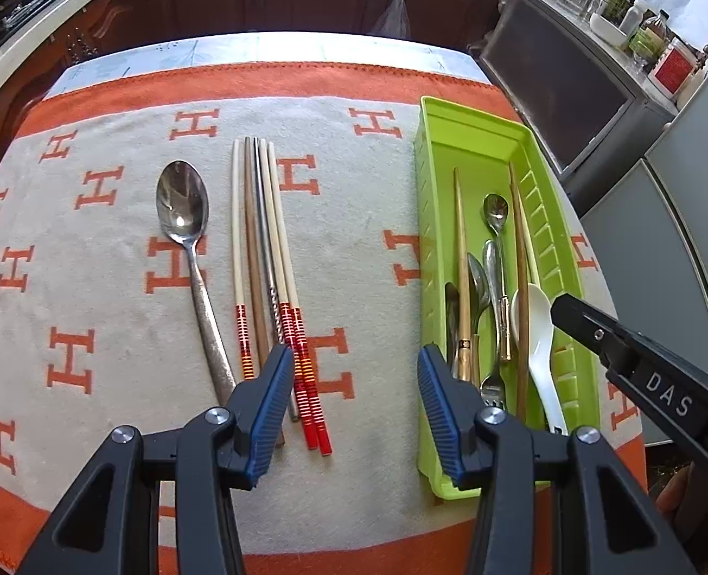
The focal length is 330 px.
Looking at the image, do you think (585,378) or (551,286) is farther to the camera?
(551,286)

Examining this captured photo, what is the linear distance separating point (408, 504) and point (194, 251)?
0.703 feet

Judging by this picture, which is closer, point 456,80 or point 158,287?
point 158,287

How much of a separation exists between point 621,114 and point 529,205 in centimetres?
51.1

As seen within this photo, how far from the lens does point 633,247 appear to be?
49.3 centimetres

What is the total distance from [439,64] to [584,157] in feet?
1.453

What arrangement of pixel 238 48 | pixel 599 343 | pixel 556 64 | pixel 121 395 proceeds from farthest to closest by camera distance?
pixel 556 64
pixel 238 48
pixel 121 395
pixel 599 343

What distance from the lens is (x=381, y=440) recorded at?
7.29 inches

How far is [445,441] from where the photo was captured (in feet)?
0.266

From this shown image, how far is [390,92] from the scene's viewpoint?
322mm

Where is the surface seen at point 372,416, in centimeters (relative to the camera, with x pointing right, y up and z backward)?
(1.1, -7.8, -19.1)

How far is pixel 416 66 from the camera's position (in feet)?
1.200

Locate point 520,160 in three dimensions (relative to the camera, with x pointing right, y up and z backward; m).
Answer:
(0.164, 0.122, -0.281)

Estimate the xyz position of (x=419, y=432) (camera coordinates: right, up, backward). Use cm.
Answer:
(3.9, -9.0, -18.9)

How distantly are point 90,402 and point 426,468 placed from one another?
214 millimetres

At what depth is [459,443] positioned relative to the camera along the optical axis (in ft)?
0.244

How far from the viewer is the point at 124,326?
7.24 inches

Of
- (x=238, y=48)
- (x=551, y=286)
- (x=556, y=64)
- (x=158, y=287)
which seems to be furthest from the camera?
(x=556, y=64)

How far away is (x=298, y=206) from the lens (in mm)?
242

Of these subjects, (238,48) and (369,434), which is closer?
(369,434)

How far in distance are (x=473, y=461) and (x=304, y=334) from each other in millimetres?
145

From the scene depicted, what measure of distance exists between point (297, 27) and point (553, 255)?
0.975m

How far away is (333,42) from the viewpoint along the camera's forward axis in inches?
14.27
